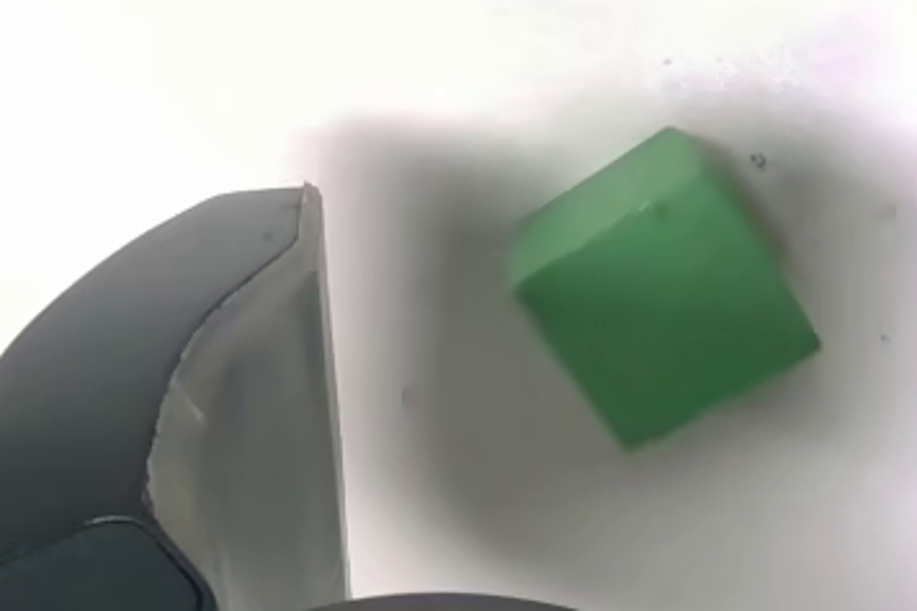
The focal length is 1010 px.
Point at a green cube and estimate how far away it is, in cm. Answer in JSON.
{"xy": [642, 271], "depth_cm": 17.9}
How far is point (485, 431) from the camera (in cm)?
23.7
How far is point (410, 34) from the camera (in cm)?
20.9
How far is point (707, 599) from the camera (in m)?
0.241
